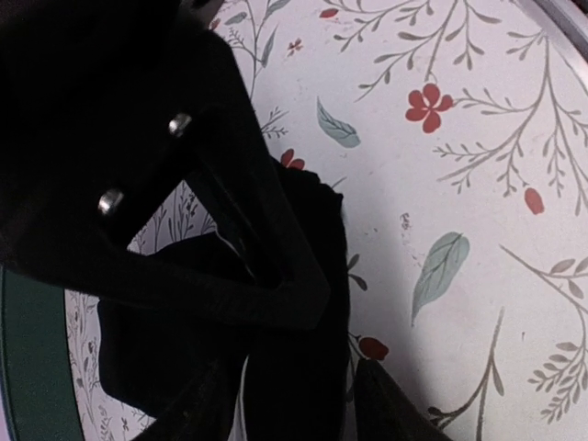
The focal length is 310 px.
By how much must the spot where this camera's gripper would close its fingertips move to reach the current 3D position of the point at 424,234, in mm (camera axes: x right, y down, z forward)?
(42, -46, 0)

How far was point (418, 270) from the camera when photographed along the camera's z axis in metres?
0.093

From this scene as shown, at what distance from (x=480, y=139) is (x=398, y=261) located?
0.049 metres

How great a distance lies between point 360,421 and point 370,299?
0.134 ft

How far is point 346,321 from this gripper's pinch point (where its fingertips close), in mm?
26

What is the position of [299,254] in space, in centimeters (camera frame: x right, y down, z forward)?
(0.2, 1.0, 8.2)

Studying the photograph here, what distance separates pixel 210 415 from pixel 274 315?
0.113 feet

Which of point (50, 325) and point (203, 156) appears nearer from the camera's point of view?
point (203, 156)

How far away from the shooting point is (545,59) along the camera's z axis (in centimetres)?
7.5

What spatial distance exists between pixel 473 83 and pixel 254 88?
0.356ft

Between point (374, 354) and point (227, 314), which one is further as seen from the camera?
point (374, 354)

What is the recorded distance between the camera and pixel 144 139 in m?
0.053

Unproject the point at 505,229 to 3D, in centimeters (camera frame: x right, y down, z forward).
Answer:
(6.4, 0.4, 7.9)

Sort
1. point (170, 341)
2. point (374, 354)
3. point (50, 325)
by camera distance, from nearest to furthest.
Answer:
point (374, 354)
point (170, 341)
point (50, 325)

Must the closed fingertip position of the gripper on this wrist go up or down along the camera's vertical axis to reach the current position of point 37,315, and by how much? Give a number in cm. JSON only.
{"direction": "down", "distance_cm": 5.9}

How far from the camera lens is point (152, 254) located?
17.5cm

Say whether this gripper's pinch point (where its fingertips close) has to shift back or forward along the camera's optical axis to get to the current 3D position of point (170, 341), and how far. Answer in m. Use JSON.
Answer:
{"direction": "forward", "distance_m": 0.051}

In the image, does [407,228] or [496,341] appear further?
[407,228]

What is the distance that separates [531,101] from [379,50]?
65mm

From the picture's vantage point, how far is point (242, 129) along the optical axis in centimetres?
7.0

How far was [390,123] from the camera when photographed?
10.8 centimetres

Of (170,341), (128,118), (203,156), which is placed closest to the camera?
(128,118)

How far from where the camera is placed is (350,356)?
0.100 meters

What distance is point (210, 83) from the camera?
6.3cm

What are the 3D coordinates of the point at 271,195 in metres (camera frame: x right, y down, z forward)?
(-0.005, -0.005, 0.077)

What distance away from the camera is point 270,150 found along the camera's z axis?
0.140m
